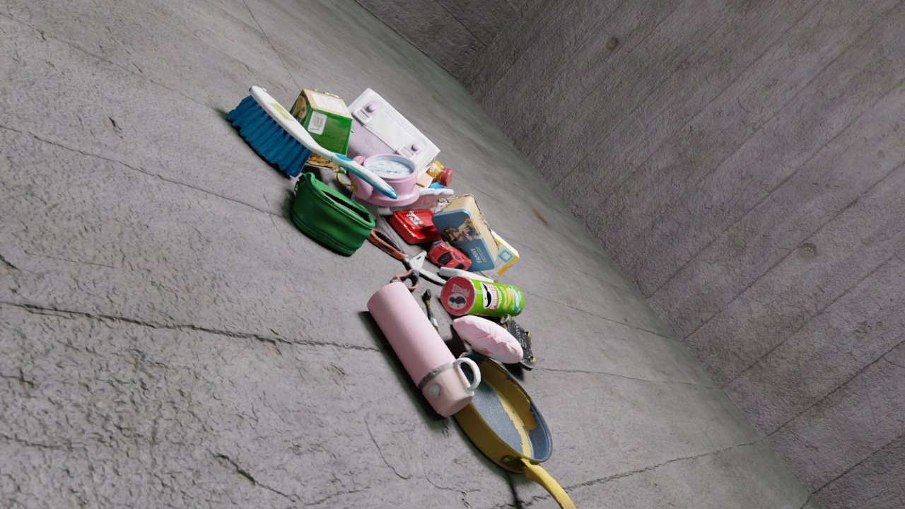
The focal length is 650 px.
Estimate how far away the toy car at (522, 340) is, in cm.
124.3
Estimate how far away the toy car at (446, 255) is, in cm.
130.7
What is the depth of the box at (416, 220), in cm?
134.8
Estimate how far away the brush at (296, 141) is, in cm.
107.0
